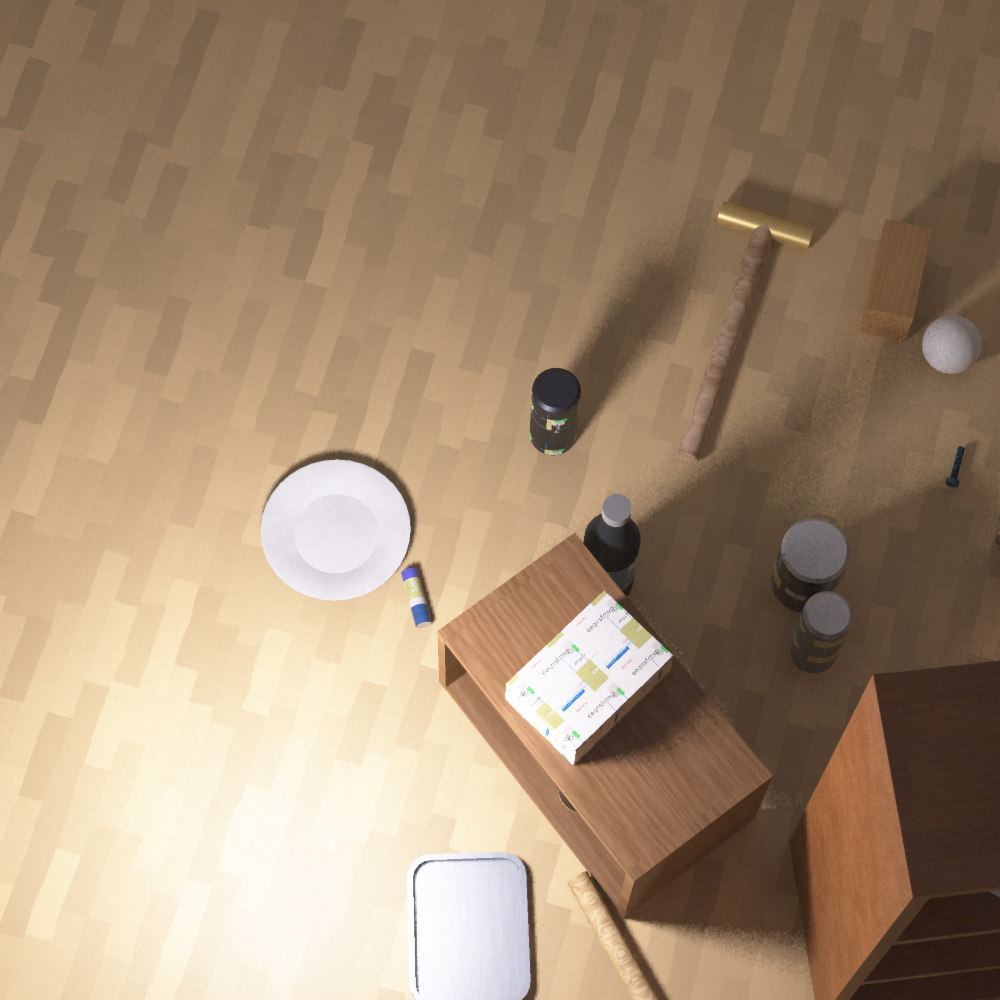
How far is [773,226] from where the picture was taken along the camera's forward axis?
9.944ft

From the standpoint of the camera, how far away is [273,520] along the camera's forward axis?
114.53 inches

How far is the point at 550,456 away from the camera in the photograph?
116.34 inches

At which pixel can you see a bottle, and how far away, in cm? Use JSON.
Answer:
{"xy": [615, 541], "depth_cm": 273.4}

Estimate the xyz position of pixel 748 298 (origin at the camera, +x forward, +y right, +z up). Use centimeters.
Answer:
(300.3, 28.5, 23.1)

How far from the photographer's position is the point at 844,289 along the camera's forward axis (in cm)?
303.2

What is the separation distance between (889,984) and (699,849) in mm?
245

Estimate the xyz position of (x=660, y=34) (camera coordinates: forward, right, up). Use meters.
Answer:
(3.148, 0.193, 0.560)

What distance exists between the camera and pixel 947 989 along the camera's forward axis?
8.966 ft

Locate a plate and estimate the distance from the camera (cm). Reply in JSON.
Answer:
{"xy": [335, 530], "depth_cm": 291.6}

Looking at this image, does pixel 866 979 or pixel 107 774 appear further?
pixel 107 774

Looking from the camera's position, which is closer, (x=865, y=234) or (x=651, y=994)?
(x=651, y=994)

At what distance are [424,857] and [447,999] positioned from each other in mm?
151

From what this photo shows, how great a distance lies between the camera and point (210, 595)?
9.489 ft

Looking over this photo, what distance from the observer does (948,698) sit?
221.6 cm

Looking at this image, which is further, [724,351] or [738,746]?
[724,351]

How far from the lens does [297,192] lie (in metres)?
3.07

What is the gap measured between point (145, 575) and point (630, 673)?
0.60m

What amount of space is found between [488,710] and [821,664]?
36.4cm
